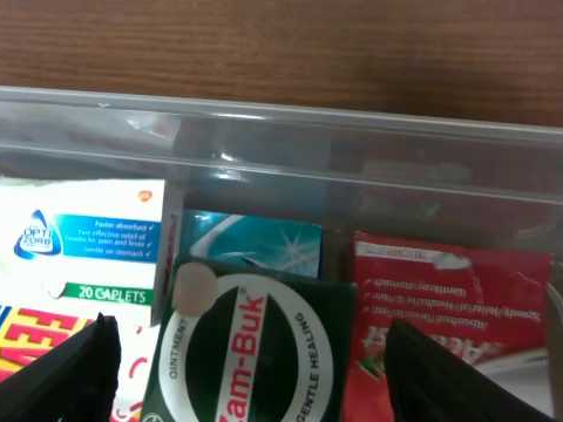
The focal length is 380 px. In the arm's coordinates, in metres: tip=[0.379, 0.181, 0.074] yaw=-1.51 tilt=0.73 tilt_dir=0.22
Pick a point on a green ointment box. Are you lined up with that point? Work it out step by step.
Green ointment box: at (249, 365)
Spot straight below the gripper: (262, 344)
Gap right in the picture ≈ -0.004 m
Gap up in the picture ≈ -0.007 m
Picture right, in the arm's axes = (cos(yaw), sin(yaw)) = (cos(-1.51), sin(-1.51)) = (0.061, -0.998)
Picture up, in the arm's axes = (-sin(yaw), cos(yaw)) = (0.998, 0.061)
Move = gap right × picture right + gap up × picture up = -0.004 × (0.061, -0.998) + (-0.007) × (0.998, 0.061) = (-0.007, 0.004) m
Goal = tip + move = (0.379, 0.181) + (-0.007, 0.004) = (0.372, 0.185) m
Length of the move = √((-0.007)² + 0.004²) = 0.008 m
Lined up (within 0.02 m)? 0.008 < 0.02, so yes
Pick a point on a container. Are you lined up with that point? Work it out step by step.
Container: at (460, 182)
Spot straight below the gripper: (262, 344)
Gap right in the picture ≈ 0.061 m
Gap up in the picture ≈ 0.047 m
Picture right, in the arm's axes = (cos(yaw), sin(yaw)) = (cos(-1.51), sin(-1.51)) = (0.061, -0.998)
Picture up, in the arm's axes = (-sin(yaw), cos(yaw)) = (0.998, 0.061)
Move = gap right × picture right + gap up × picture up = 0.061 × (0.061, -0.998) + 0.047 × (0.998, 0.061) = (0.051, -0.058) m
Goal = tip + move = (0.379, 0.181) + (0.051, -0.058) = (0.430, 0.123) m
Length of the move = √(0.051² + (-0.058)²) = 0.077 m
Lined up (within 0.02 m)? 0.077 ≥ 0.02, so no
